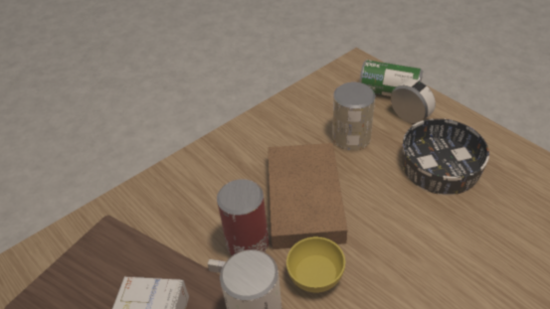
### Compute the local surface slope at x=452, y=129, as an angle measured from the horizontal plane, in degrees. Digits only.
86

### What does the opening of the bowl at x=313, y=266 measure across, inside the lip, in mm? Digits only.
81

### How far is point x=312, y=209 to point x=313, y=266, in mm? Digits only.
93

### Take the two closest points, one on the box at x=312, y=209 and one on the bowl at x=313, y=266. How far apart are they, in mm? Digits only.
10

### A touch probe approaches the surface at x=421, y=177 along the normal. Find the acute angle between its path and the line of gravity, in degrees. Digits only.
86

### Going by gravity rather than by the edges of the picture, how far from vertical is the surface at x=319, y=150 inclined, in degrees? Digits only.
90

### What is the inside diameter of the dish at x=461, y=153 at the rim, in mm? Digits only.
144

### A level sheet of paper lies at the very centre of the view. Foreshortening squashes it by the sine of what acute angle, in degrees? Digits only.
45

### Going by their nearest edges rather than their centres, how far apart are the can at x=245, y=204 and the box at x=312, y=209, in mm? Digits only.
6

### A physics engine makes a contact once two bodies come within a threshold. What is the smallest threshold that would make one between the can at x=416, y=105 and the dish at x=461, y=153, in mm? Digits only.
21

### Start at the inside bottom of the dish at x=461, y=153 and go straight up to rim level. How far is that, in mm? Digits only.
43

